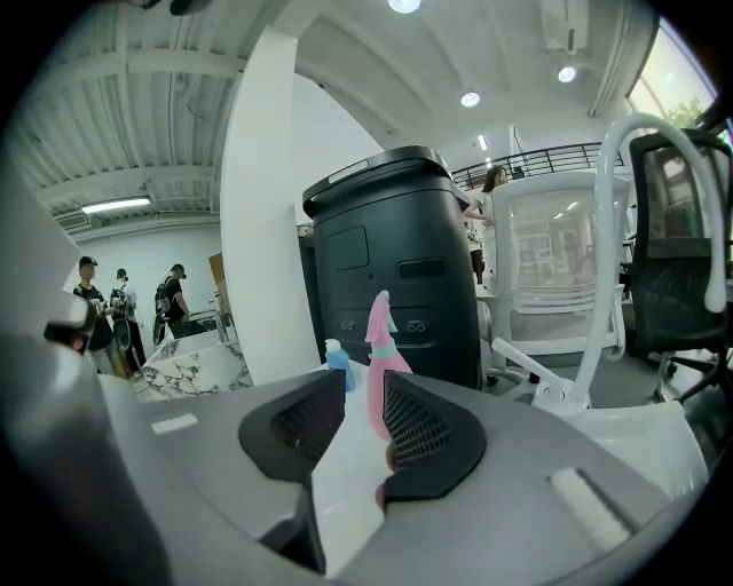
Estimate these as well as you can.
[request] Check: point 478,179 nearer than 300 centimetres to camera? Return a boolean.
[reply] False
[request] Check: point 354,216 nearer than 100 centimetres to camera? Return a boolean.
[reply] True
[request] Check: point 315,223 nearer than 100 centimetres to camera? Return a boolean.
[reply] True
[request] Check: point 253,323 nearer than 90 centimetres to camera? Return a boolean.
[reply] True
